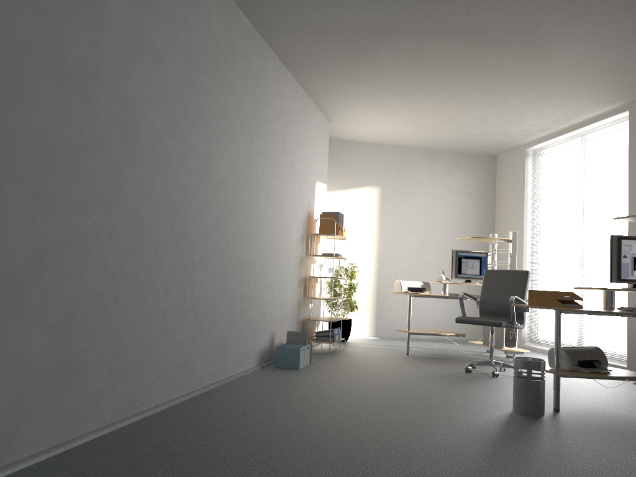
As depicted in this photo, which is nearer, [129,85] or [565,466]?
[565,466]

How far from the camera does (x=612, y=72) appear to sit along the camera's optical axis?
535 centimetres

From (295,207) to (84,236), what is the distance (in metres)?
3.56

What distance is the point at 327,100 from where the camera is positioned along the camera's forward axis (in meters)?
6.62

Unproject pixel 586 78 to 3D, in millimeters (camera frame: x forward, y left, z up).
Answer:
(5533, -2692, 1606)

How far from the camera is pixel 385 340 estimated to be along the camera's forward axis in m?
8.08

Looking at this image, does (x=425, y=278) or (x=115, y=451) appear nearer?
(x=115, y=451)

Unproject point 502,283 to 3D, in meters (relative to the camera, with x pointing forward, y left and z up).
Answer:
(5.79, -1.94, -0.47)

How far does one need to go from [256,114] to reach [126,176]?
81.8 inches

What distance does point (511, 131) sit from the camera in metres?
7.55

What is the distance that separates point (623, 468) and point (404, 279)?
19.1 feet

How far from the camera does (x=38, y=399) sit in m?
2.42

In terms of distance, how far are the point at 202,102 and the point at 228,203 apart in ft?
2.73

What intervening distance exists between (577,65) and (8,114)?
16.1 feet

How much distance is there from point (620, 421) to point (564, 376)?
43cm

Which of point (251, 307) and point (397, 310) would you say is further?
point (397, 310)

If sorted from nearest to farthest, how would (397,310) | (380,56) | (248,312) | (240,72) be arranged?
(240,72) < (248,312) < (380,56) < (397,310)

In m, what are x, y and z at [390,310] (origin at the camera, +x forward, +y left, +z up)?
(8.41, -1.10, -1.10)

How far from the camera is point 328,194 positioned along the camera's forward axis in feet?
27.3

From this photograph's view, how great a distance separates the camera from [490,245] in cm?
732

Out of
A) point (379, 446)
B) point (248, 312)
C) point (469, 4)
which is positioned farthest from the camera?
point (248, 312)

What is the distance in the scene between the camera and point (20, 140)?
228 cm

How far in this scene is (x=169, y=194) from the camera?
346 cm
